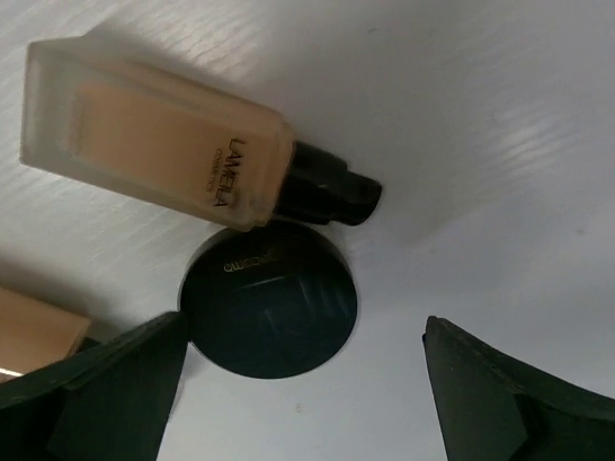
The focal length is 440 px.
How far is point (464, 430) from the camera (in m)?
0.108
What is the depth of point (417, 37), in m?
0.135
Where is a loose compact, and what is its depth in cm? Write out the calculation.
Pixel: (267, 313)
Edge pixels: (187, 323), (353, 280)
Span in the image = sqrt((353 - 187)^2 + (323 - 280)^2) = 171 px
Physical span: about 5.9 cm
Depth = focal length * physical span / span in the image = 440 * 5.9 / 171 = 15.2 cm
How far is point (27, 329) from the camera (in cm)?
15.3
